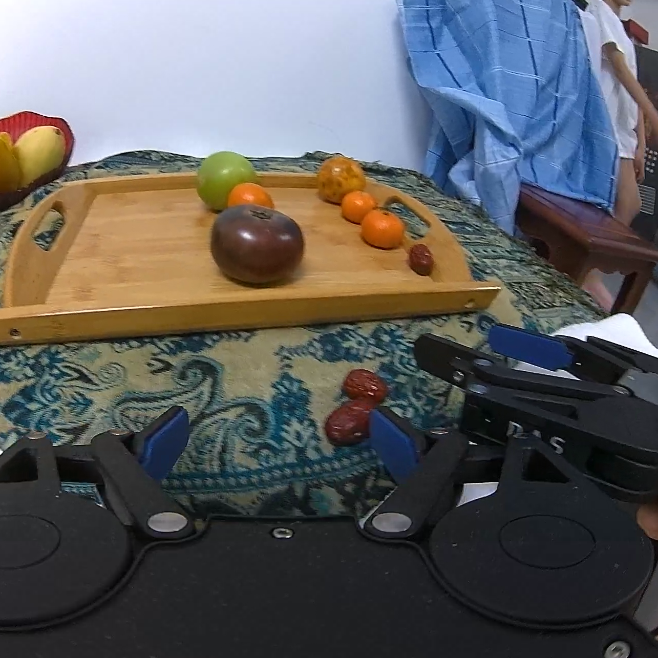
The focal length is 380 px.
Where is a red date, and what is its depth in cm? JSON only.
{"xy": [361, 383], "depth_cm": 20.7}
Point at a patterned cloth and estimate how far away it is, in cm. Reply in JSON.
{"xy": [259, 395], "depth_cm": 21.1}
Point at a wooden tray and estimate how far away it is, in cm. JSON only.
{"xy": [128, 265], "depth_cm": 27.7}
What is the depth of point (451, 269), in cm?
29.6
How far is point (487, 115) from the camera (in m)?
0.567
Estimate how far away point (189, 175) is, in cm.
40.6
